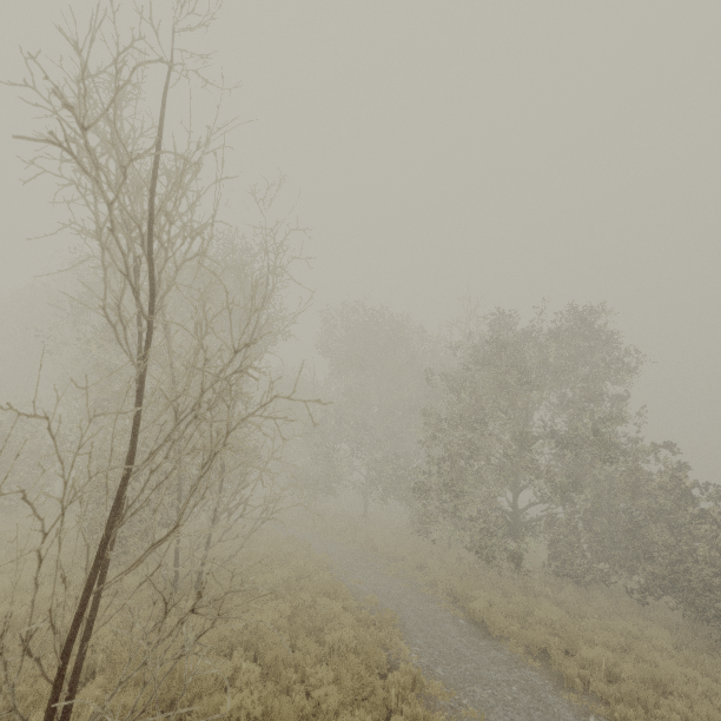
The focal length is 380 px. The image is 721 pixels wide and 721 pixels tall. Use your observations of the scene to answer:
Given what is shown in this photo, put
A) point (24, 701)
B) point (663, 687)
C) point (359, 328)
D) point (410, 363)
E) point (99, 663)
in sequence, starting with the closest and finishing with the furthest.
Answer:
1. point (24, 701)
2. point (99, 663)
3. point (663, 687)
4. point (359, 328)
5. point (410, 363)

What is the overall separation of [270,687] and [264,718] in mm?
594

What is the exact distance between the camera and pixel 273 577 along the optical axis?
11.4 metres

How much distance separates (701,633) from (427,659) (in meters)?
9.86

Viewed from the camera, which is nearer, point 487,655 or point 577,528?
point 487,655

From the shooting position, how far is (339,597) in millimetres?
11043

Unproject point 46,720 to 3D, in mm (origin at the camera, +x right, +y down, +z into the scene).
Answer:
(-2886, 3318, 3542)

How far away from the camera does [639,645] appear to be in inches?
398

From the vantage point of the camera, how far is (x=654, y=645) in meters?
10.5

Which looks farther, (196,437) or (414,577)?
(414,577)

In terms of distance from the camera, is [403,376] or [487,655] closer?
[487,655]

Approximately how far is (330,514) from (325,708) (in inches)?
878

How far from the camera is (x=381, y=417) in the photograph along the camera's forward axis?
28.1 m

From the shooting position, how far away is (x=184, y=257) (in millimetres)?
6432

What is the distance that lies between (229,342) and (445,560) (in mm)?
14325

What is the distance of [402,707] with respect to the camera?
7007 mm

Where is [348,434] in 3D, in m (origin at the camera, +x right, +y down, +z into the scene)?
(-0.82, 5.05, 25.65)

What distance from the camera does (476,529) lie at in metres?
15.5

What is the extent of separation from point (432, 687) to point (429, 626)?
356 cm

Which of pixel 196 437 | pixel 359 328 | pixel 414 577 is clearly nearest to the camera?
pixel 196 437

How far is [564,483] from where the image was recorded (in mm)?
13879

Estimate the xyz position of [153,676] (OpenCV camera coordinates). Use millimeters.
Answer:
(-1817, 2791, 3372)

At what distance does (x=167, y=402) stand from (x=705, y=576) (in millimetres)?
16154
